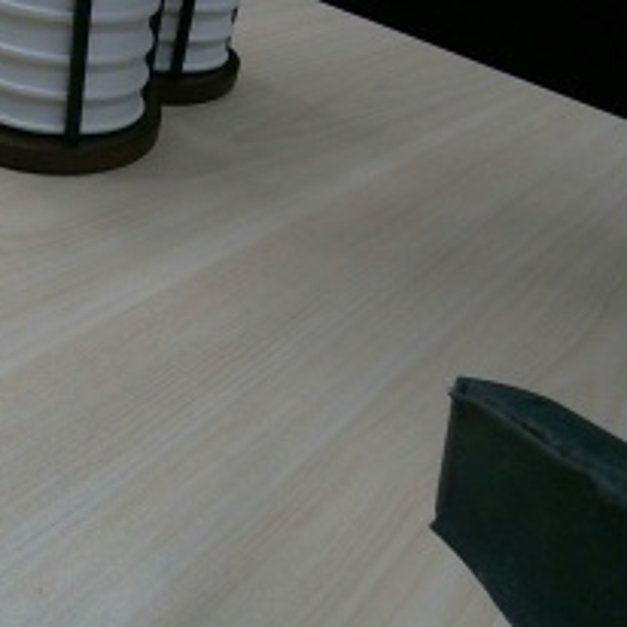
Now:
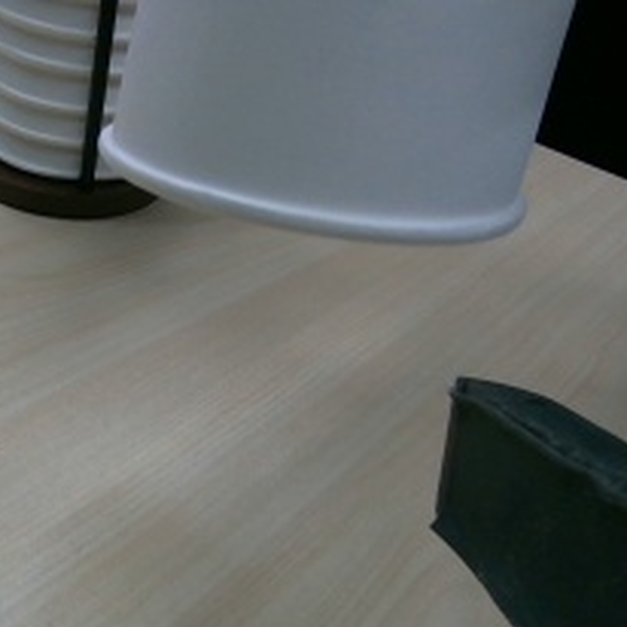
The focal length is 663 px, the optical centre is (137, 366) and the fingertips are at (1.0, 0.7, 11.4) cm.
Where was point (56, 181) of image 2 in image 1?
[40, 135]
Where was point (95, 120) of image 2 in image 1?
[79, 70]
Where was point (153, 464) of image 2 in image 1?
[145, 425]
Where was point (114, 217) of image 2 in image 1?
[102, 172]
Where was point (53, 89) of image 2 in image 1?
[34, 38]
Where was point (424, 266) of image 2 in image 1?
[425, 215]
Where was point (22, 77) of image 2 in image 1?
[2, 26]
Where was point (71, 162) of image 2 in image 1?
[55, 116]
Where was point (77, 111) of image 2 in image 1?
[60, 61]
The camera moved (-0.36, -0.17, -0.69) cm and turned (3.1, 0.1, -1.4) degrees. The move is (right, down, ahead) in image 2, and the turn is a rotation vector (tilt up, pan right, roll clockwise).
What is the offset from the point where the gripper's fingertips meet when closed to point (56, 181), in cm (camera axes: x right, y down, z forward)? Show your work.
In image 1: (40, 135)
Lens distortion: small
With the camera's turn undone = (40, 135) rotated by (-3.1, -0.1, 1.4) degrees = (46, 172)
Shift in x = 46 - 56 = -10 px
Pixels from centre = 46 - 137 = -91 px
Depth = (focal length · move right - pixels from centre · move ahead) / shift = (663 · (-0.36) - (-91) · (-0.69)) / (-10) = (-238.68 - 62.79) / (-10) = -301.47 / (-10) = 30.1 cm
Right of the camera = (x - centre x) · depth / focal length = (56 - 137) · 30.1 / 663 = -3.7 cm
Down from the camera = (y - centre y) · depth / focal length = (181 - 366) · 30.1 / 663 = -8.4 cm
From the fingertips = (right, down, depth) - fingertips = (-3.7, -8.4, 30.1) - (1.0, 0.7, 11.4) = (-4.7, -9.1, 18.7) cm
Would closing now pinch that exact spot? no
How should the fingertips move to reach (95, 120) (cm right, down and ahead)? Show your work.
In image 1: (79, 70)
Lens distortion: small
With the camera's turn undone = (79, 70) rotated by (-3.1, -0.1, 1.4) degrees = (86, 111)
Shift in x = 86 - 95 = -9 px, too small to triangulate
Estimated depth ≈ 27.6 cm
Right of the camera = (x - centre x) · depth / focal length = (95 - 137) · 27.6 / 663 = -1.7 cm
Down from the camera = (y - centre y) · depth / focal length = (120 - 366) · 27.6 / 663 = -10.2 cm
From the fingertips = (right, down, depth) - fingertips = (-1.7, -10.2, 27.6) - (1.0, 0.7, 11.4) = (-2.7, -10.9, 16.2) cm
Would closing now pinch that exact spot? no
